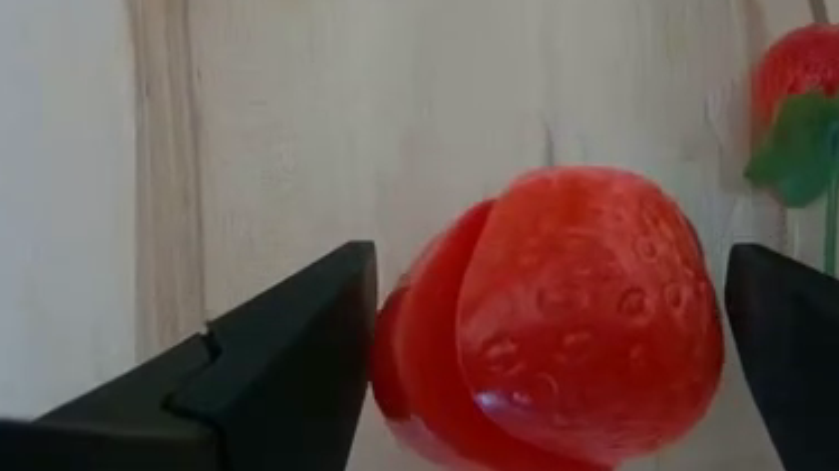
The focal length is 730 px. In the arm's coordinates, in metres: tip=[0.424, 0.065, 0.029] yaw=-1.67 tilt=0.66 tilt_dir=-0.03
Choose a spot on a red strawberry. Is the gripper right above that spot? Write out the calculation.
Red strawberry: pixel (550, 328)
Where the gripper would land: (555, 273)
Gap right in the picture ≈ -0.001 m
Gap up in the picture ≈ -0.009 m
Picture right, in the arm's axes = (cos(yaw), sin(yaw)) = (cos(-1.67), sin(-1.67)) = (-0.099, -0.995)
Picture up, in the arm's axes = (-sin(yaw), cos(yaw)) = (0.995, -0.099)
Move = gap right × picture right + gap up × picture up = -0.001 × (-0.099, -0.995) + (-0.009) × (0.995, -0.099) = (-0.009, 0.002) m
Target = tip + move = (0.424, 0.065) + (-0.009, 0.002) = (0.415, 0.067) m
Distance to move = √((-0.009)² + 0.002²) = 0.009 m
Lined up (within 0.02 m)? 0.009 < 0.02, so yes
